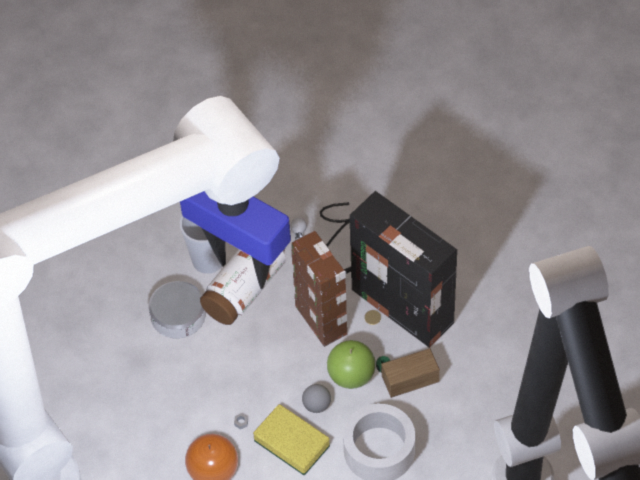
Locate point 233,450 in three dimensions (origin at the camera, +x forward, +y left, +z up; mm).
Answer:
(3149, 124, -301)

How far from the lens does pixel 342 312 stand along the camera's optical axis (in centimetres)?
325.0

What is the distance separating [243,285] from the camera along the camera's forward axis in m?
3.078

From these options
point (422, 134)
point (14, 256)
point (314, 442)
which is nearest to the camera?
point (14, 256)

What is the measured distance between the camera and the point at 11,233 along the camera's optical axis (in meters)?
2.661

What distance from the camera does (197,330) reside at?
3318mm

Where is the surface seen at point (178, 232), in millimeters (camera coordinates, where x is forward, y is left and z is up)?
(3422, 220, 12)

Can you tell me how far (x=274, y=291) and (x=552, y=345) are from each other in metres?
0.750

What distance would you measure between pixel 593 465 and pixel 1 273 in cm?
74.0

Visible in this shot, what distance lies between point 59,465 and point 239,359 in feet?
1.186

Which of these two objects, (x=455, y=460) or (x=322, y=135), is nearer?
(x=455, y=460)

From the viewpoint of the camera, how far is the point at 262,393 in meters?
3.261

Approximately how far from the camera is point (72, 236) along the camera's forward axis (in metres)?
2.706

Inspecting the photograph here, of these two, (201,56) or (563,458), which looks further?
(201,56)

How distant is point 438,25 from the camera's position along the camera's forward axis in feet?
11.913

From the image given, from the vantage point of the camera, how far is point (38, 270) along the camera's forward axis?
11.124 ft

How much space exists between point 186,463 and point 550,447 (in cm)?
52.5

